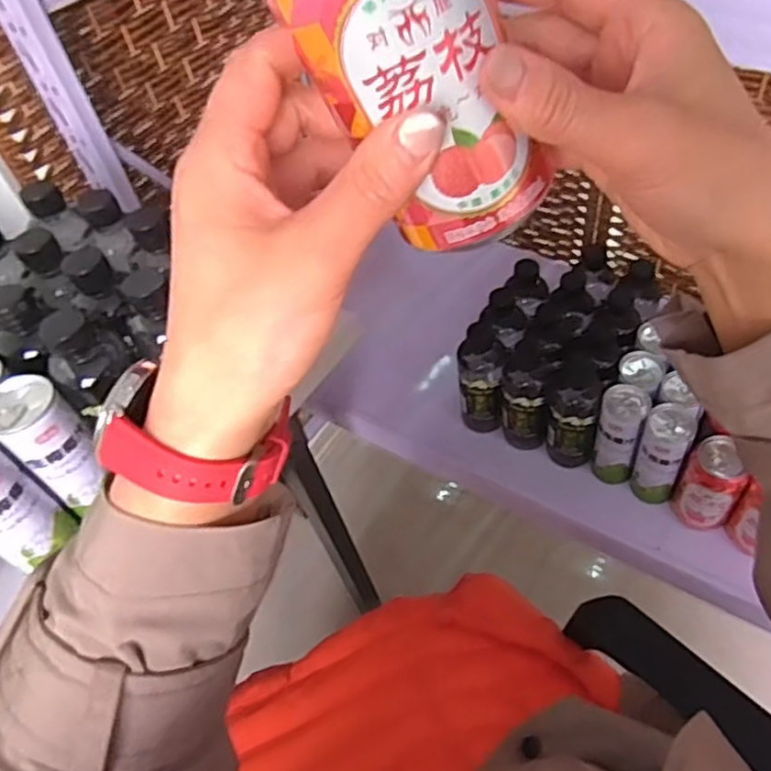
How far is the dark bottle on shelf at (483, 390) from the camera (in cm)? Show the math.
Edges: (480, 335), (480, 433)
True size ≈ 12.2 cm
Size in pixels = 433 − 335 = 98 px
Focal length ≈ 680 px
Depth = focal length × true size / size in pixels = 680 × 12.2 / 98 = 84.7 cm
